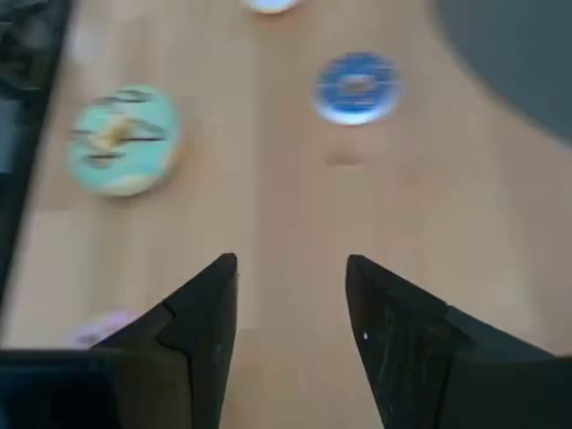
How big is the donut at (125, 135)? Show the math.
Real size ~ 7.5 cm
Edges: (72, 141), (180, 141)
Apparent size = 180 - 72 = 108 px
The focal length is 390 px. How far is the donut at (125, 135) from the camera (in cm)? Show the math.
Distance from the camera = focal length * real size / apparent size = 390 * 7.5 / 108 = 27.1 cm
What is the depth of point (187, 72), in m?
0.295
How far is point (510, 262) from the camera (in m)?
0.191
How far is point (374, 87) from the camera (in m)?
0.232
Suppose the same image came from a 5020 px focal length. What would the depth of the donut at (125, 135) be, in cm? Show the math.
Distance from the camera = focal length * real size / apparent size = 5020 * 7.5 / 108 = 348.6 cm
